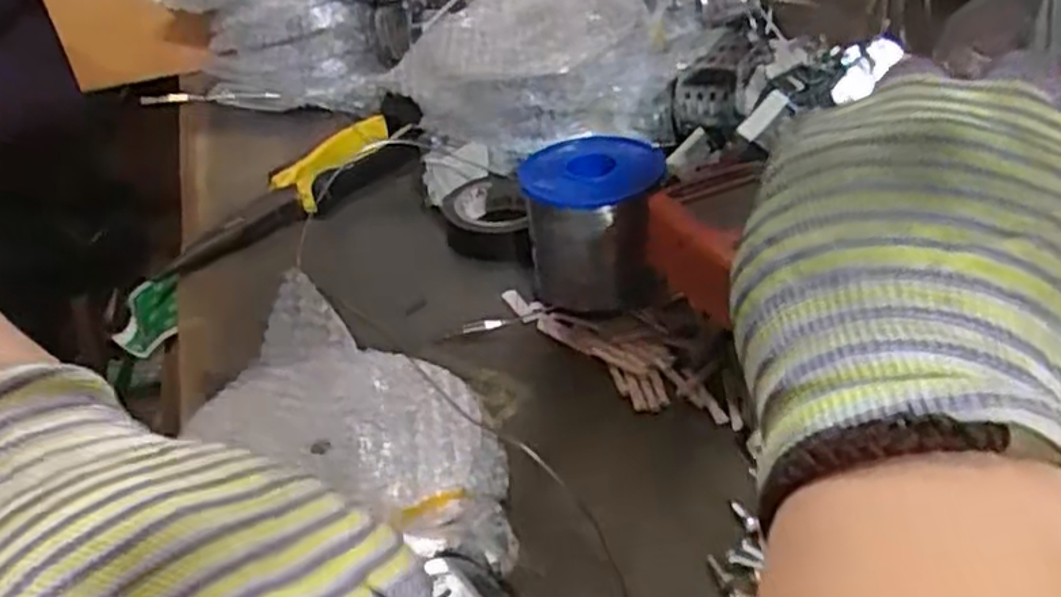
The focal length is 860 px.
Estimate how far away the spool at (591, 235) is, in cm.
40.5
